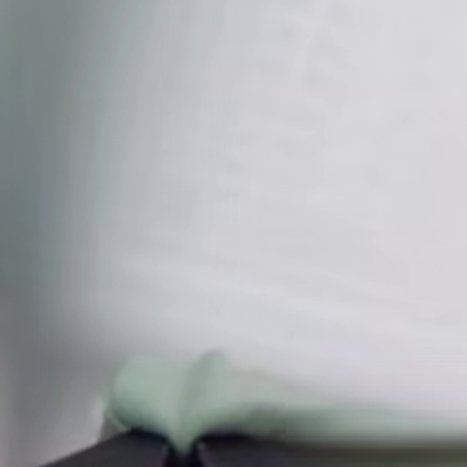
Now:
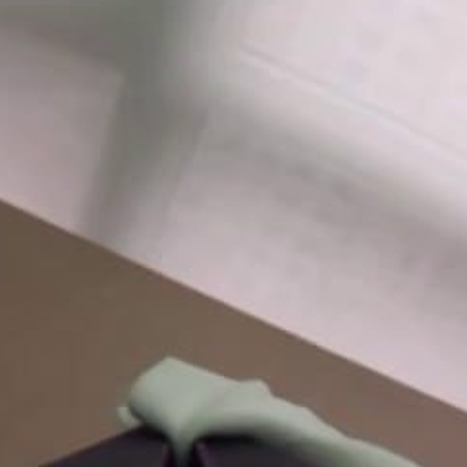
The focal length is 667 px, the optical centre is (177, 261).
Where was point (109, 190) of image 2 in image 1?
[19, 437]
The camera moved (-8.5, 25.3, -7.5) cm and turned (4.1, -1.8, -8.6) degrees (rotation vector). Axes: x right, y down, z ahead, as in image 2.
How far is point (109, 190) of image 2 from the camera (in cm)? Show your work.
Match in image 1: (19, 437)
Lens distortion: too large to triangulate
Depth by eye ≈ 65.7 cm
